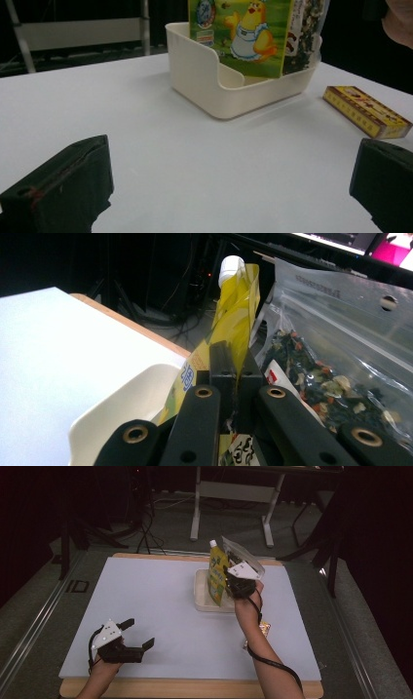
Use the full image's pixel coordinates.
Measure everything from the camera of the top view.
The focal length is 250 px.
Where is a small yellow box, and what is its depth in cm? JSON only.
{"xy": [365, 110], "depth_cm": 35.8}
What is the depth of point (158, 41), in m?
2.410
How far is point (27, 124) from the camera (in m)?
0.280
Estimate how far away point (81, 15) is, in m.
1.640
